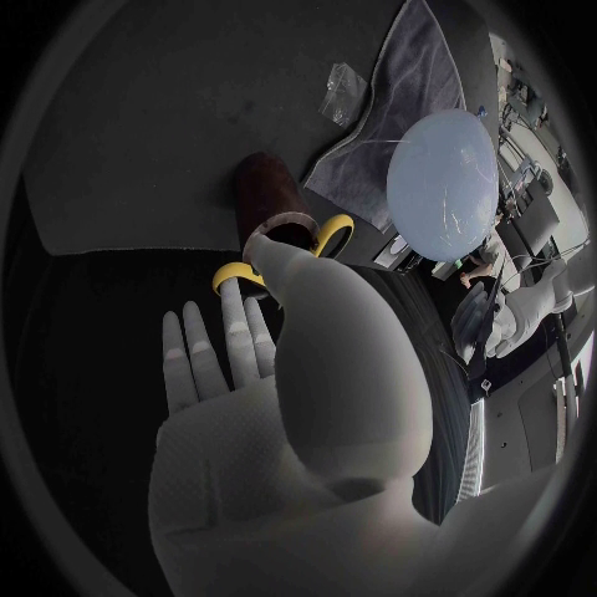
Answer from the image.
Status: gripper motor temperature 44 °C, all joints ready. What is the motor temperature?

The gripper motor temperature is 44 °C.

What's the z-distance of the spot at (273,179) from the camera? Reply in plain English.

15.8 centimetres.

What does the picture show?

A fisheye view shows a pale robotic hand by a dark cup and yellow handles at a dark table.

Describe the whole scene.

A pale robotic hand reaches toward a dark reddish-brown cup that lies on its side, with yellow looped handles at its opening. A dark cloth, a small clear plastic bag and a pale rounded balloon-like object are nearby on or above a dark table. Another robotic hand and a cluttered room are visible on the right.

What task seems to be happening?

Handling yellow-handled scissors in a cup

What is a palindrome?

A palindrome is a word or phrase that reads the same forwards and backwards.

